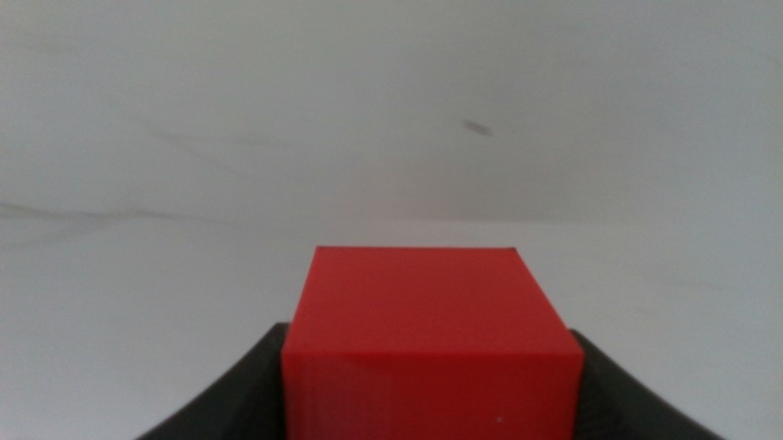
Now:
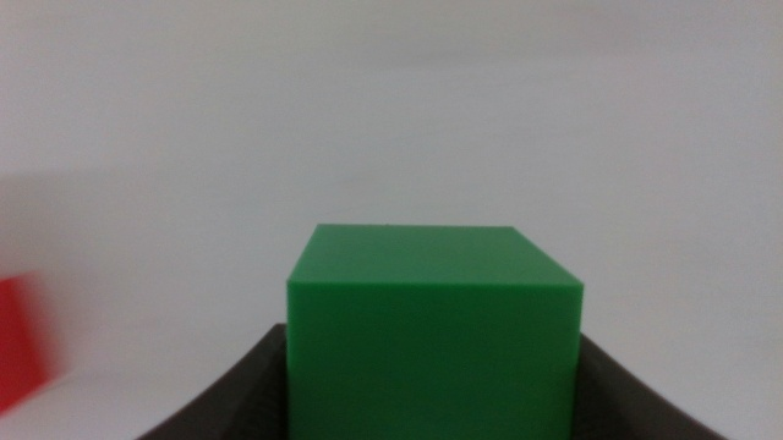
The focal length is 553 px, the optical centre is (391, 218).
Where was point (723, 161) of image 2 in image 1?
out of view
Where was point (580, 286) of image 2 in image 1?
moved
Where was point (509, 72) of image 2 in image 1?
out of view
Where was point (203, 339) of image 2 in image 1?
[315, 187]
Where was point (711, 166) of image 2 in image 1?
out of view
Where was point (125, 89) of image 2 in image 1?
out of view
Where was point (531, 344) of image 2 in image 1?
moved
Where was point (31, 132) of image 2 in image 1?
out of view
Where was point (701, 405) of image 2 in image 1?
out of view
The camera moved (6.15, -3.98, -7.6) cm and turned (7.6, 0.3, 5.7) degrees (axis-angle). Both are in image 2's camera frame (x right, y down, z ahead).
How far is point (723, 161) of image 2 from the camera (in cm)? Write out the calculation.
Same point in image 1: out of view, so can't triangulate
Estimated depth ≈ 26.5 cm
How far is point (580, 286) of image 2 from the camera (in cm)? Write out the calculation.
Same point in image 1: it moved, so can't triangulate
Estimated depth ≈ 12.1 cm
